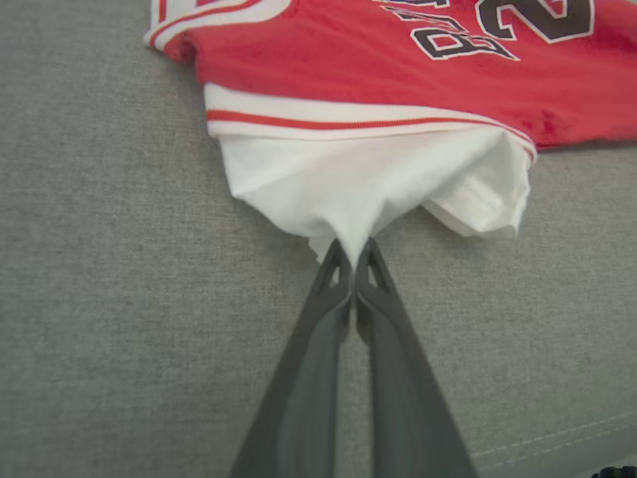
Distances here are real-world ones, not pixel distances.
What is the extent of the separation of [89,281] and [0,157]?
0.054 metres

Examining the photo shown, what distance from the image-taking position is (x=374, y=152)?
130 mm

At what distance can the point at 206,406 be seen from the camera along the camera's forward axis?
0.099 metres

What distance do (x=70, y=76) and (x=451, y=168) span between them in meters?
0.153

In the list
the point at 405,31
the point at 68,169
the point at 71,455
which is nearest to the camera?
the point at 71,455

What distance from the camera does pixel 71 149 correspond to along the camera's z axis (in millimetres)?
116

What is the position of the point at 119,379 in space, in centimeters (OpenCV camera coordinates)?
(-5.7, 4.0, 9.7)

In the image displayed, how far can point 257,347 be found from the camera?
0.107 meters

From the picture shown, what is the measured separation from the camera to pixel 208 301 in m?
0.108

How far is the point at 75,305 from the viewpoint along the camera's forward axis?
9.9cm

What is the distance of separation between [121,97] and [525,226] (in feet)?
0.600

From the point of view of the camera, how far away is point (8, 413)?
0.089 metres

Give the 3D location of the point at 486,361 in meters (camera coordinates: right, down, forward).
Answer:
(0.065, 0.047, 0.121)

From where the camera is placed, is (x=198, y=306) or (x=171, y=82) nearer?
(x=198, y=306)

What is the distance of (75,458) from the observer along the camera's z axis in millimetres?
90

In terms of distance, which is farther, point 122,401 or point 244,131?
point 244,131

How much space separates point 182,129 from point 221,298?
2.67 inches

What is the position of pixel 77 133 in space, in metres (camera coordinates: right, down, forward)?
(-0.085, -0.038, 0.118)

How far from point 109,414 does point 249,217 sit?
71 mm

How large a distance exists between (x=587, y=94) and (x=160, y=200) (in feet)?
0.824

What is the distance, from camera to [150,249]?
10.9 centimetres

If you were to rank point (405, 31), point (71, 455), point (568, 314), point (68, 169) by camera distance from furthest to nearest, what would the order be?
point (405, 31) > point (568, 314) > point (68, 169) > point (71, 455)
